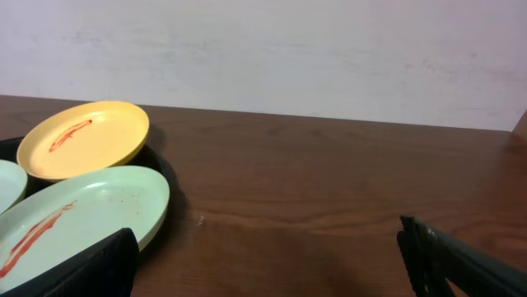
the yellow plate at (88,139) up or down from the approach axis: down
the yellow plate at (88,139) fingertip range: 432 mm
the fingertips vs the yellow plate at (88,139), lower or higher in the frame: lower
